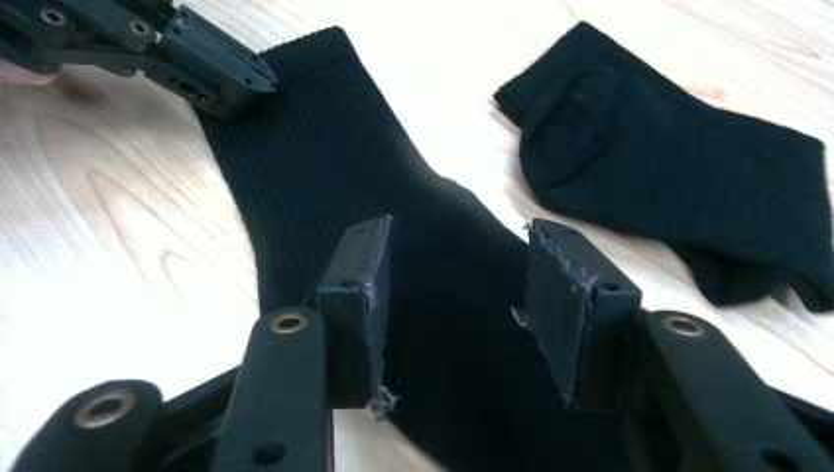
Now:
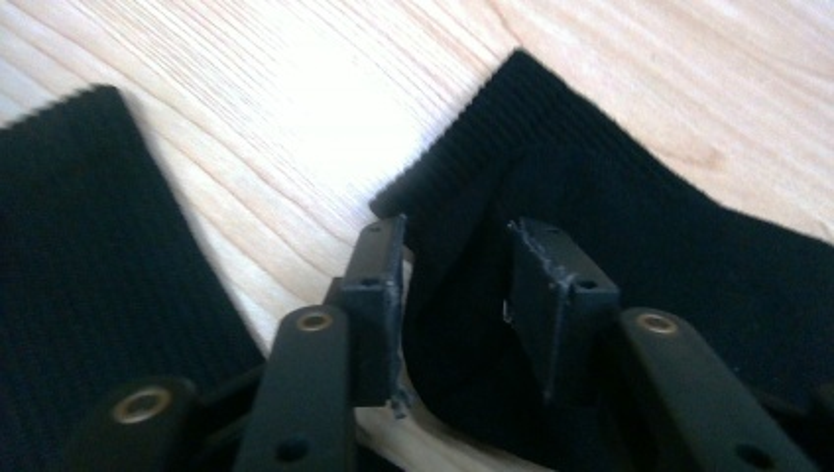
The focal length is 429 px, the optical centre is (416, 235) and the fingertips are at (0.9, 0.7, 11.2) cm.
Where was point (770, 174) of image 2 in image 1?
[760, 104]
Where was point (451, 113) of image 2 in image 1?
[540, 54]
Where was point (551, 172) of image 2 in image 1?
[608, 86]
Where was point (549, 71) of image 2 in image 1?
[603, 33]
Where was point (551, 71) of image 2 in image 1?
[605, 34]
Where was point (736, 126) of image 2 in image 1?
[734, 77]
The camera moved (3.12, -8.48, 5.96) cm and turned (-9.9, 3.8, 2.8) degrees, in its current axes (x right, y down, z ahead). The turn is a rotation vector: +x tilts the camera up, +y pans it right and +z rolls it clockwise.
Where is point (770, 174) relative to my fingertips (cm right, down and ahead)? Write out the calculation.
Match in image 1: (760, 104)
Lens distortion: small
With the camera's turn undone = (760, 104) rotated by (9.9, -3.8, -2.8) degrees = (730, 10)
Parallax in y = 10 - 174 = -164 px
Pixels from centre = 10 - 235 = -225 px
Depth = (focal length * move down - pixels from centre * move ahead) / parallax = (429 * (-8.48) - (-225) * 5.96) / (-164) = (-3637.92 - (-1341)) / (-164) = -2296.92 / (-164) = 14.0 cm
Right of the camera = (x - centre x) * depth / focal length = (770 - 416) * 14.0 / 429 = 11.6 cm
Down from the camera = (y - centre y) * depth / focal length = (174 - 235) * 14.0 / 429 = -2.0 cm
From the fingertips = (right, down, depth) - fingertips = (11.6, -2.0, 14.0) - (0.9, 0.7, 11.2) = (10.7, -2.7, 2.8) cm
Would closing now pinch that exact spot? no
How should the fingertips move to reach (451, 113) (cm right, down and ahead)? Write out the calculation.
Match in image 1: (540, 54)
Lens distortion: small
With the camera's turn undone = (540, 54) rotated by (9.9, -3.8, -2.8) degrees = (508, -43)
Parallax in y = -43 - 113 = -156 px
Pixels from centre = -43 - 235 = -278 px
Depth = (focal length * move down - pixels from centre * move ahead) / parallax = (429 * (-8.48) - (-278) * 5.96) / (-156) = (-3637.92 - (-1656.88)) / (-156) = -1981.04 / (-156) = 12.7 cm
Right of the camera = (x - centre x) * depth / focal length = (451 - 416) * 12.7 / 429 = 1.0 cm
Down from the camera = (y - centre y) * depth / focal length = (113 - 235) * 12.7 / 429 = -3.6 cm
From the fingertips = (right, down, depth) - fingertips = (1.0, -3.6, 12.7) - (0.9, 0.7, 11.2) = (0.1, -4.3, 1.5) cm
Would closing now pinch that exact spot? no
